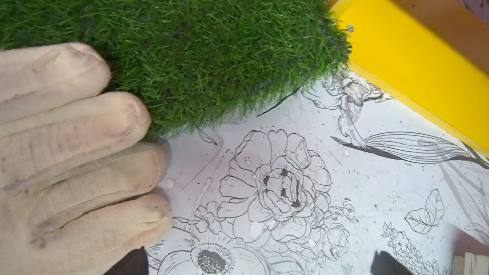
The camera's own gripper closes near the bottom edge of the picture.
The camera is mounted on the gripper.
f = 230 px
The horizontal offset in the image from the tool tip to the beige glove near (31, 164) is 129 mm left.
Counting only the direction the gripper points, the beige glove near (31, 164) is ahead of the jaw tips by 51 mm.
